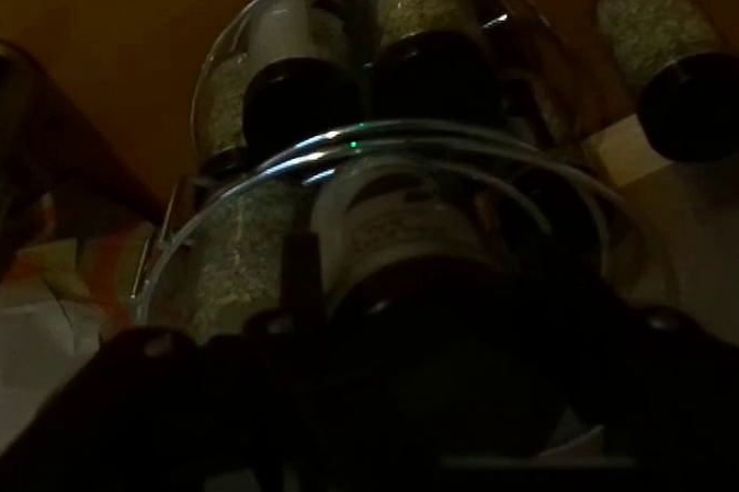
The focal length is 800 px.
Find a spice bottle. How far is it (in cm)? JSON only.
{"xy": [696, 89], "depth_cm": 29.9}
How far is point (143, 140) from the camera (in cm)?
43.8
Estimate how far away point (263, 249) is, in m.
0.236
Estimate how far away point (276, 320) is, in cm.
12.6
